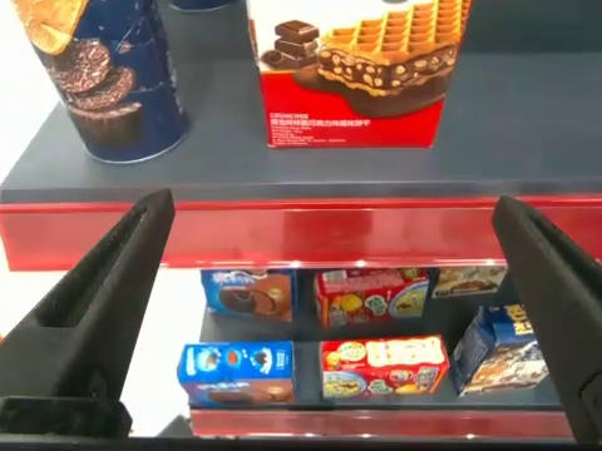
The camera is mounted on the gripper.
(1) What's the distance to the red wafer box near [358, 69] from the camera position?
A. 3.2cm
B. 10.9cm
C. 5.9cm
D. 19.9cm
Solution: D
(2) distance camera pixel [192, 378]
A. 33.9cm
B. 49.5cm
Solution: B
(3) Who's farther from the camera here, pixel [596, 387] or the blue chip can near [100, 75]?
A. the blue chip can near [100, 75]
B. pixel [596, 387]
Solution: A
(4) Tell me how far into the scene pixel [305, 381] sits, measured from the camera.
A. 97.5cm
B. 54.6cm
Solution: B
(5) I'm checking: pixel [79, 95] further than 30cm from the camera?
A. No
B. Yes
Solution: A
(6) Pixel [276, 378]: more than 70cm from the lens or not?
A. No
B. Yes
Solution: A
